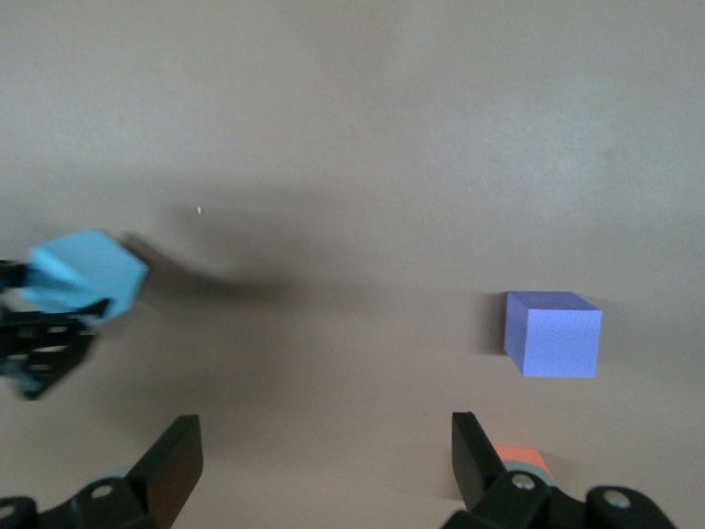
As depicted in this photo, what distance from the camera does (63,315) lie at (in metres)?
0.343

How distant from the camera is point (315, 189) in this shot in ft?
1.295

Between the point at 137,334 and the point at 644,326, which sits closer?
the point at 644,326

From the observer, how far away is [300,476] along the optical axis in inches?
18.34

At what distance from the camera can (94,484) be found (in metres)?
0.104

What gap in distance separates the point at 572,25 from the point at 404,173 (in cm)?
18.2

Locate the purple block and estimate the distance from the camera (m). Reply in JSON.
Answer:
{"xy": [553, 332], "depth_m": 0.351}

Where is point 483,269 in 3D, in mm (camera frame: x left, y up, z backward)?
(-120, -3, -402)

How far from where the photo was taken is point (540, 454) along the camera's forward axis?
0.437 metres

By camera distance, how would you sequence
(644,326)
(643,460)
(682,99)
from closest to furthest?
1. (682,99)
2. (644,326)
3. (643,460)

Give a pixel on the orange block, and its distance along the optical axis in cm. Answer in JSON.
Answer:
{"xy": [520, 454], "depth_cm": 43.3}

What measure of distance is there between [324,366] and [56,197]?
310mm

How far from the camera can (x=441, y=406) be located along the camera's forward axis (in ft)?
1.431

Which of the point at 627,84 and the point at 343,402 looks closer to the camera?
the point at 627,84

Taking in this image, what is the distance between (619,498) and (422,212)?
1.038 feet

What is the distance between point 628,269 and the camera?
1.292 feet

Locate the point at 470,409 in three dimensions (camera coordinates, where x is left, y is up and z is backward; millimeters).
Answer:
(-118, -146, -435)

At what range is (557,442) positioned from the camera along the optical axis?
0.437 meters

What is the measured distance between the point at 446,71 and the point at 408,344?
25.4 centimetres
